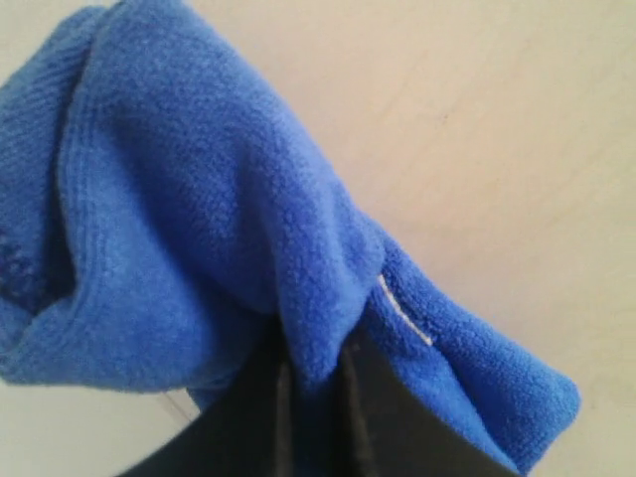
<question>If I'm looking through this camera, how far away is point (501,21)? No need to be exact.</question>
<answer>12 cm.</answer>
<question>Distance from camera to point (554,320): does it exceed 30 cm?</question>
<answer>No.</answer>
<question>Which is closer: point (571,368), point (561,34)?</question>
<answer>Point (561,34).</answer>
